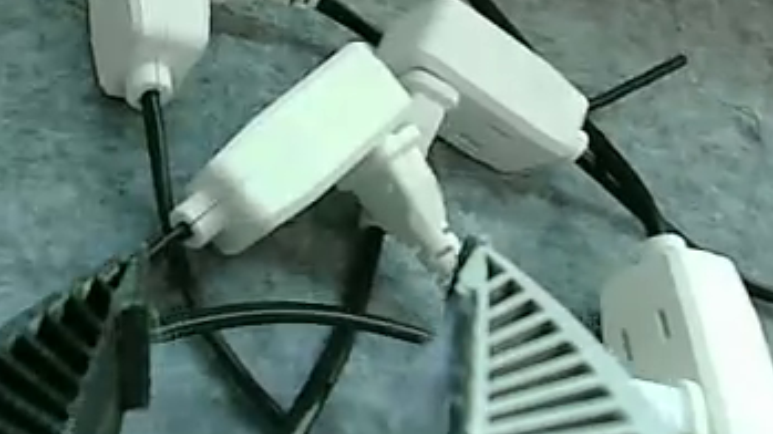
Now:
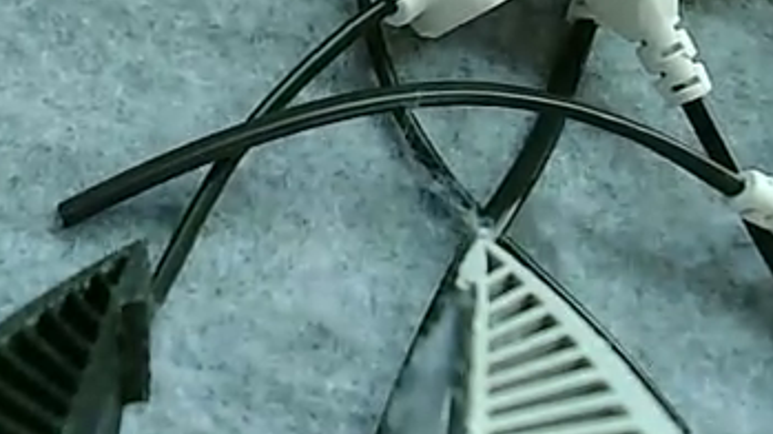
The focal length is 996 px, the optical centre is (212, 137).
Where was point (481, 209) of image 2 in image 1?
[286, 414]
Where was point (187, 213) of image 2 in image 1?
out of view
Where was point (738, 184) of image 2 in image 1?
hidden
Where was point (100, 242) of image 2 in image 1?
out of view
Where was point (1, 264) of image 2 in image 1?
out of view
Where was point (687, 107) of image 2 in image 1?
hidden
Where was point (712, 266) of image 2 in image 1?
out of view
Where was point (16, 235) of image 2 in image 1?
out of view
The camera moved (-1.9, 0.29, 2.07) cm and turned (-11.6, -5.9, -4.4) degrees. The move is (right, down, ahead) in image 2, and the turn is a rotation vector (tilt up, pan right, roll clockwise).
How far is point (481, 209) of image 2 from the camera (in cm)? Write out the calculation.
In image 1: (286, 414)
Lens distortion: small
With the camera's turn undone = (286, 414) rotated by (11.6, 5.9, 4.4) degrees = (373, 216)
Parallax in x = 373 - 481 = -108 px
Pixels from centre = 373 - 212 = 161 px
Depth = (focal length × move right - pixels from centre × move ahead) / parallax = (996 × (-1.9) - 161 × 2.07) / (-108) = (-1892.4 - 333.27) / (-108) = -2225.67 / (-108) = 20.6 cm
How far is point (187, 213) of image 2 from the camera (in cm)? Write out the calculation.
In image 1: out of view, so can't triangulate
Depth by eye ≈ 18.4 cm
